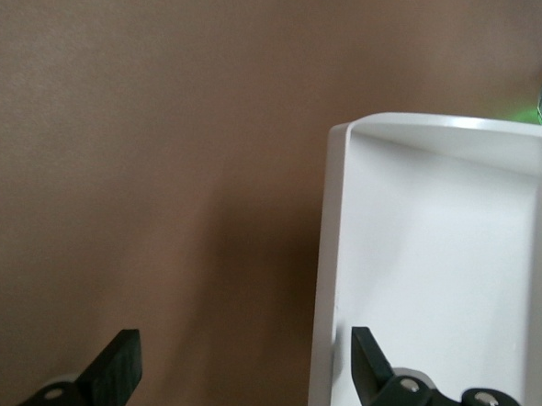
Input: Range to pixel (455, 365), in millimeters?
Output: 229
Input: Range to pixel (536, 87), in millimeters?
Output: 645
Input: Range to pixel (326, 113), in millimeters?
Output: 342
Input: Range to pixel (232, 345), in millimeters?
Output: 294
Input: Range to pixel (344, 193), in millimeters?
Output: 164
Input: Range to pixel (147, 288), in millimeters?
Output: 251
